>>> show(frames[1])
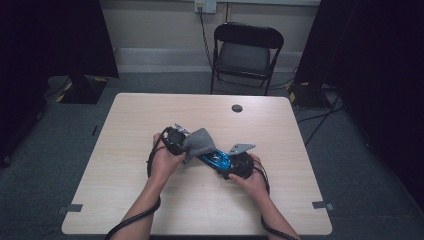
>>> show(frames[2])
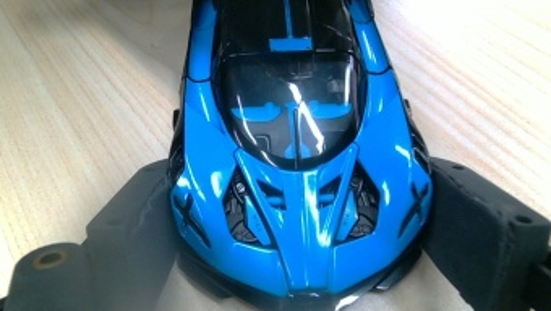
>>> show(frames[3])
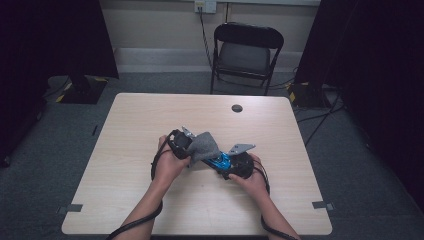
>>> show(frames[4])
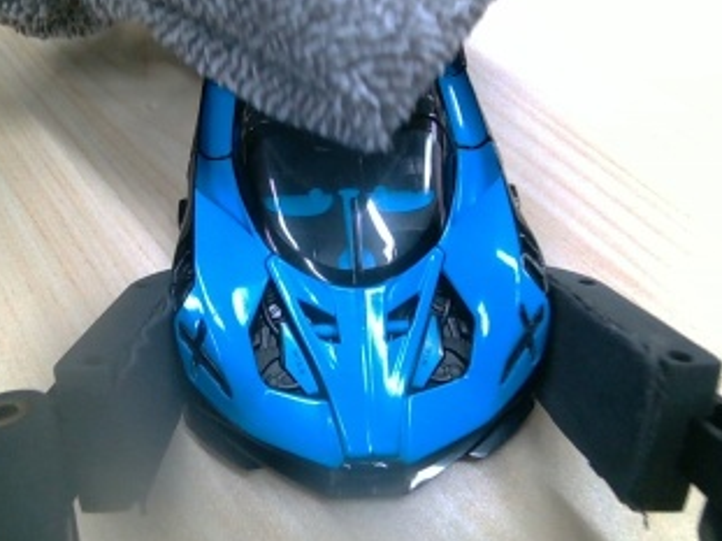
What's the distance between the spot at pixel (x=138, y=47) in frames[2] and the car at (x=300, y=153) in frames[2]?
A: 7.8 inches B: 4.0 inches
B
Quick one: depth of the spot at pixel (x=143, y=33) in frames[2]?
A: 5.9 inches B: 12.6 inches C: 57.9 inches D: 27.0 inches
A
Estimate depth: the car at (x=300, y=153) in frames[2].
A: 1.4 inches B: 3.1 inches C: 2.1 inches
B
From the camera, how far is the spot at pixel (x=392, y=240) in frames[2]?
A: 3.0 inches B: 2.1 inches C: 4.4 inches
A
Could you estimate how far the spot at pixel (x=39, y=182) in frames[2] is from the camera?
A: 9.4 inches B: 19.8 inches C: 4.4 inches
C
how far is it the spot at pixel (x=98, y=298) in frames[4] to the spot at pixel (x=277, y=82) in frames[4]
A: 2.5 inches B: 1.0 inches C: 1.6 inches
A
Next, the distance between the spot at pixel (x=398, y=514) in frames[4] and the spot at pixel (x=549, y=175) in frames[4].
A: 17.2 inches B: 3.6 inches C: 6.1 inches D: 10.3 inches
B
